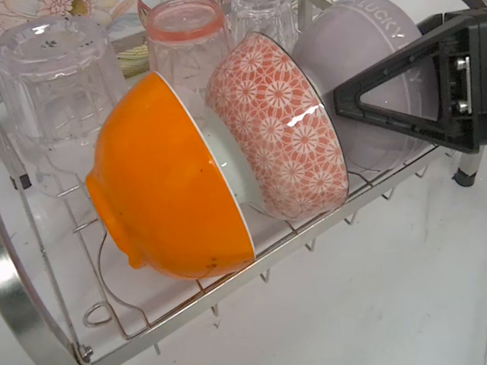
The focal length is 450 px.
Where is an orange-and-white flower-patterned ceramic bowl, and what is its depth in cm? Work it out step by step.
Location: (263, 99)
Opposite edges: (235, 48), (324, 211)
Span in pixels = sqrt((324 - 235)^2 + (211 - 48)^2) = 186 px
Real span ≈ 10.3 cm
Depth = focal length * real span / span in pixels = 450 * 10.3 / 186 = 24.9 cm
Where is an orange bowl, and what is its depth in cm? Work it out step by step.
Location: (169, 210)
Opposite edges: (114, 107), (204, 276)
Span in pixels = sqrt((204 - 114)^2 + (276 - 107)^2) = 191 px
Real span ≈ 9.7 cm
Depth = focal length * real span / span in pixels = 450 * 9.7 / 191 = 22.9 cm
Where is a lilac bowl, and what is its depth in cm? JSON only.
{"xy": [366, 26], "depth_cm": 27.4}
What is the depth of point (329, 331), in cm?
29.7
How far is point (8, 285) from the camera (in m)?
0.168
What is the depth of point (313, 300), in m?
0.313
